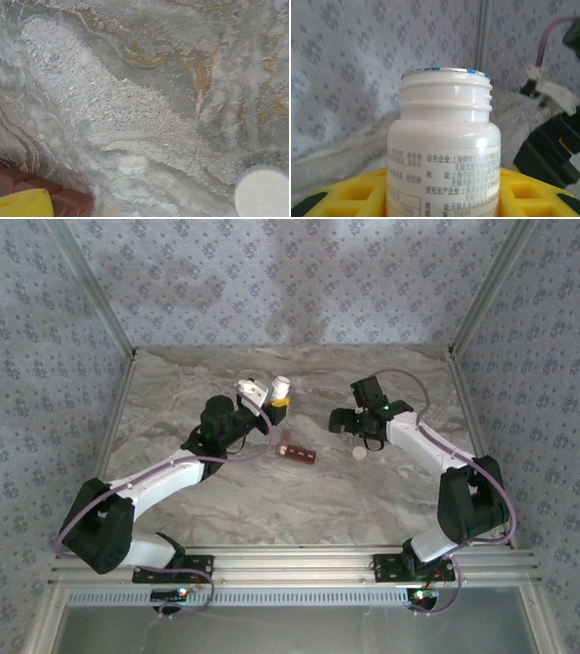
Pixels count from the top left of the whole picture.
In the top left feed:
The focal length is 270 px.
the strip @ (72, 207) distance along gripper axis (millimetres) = 71
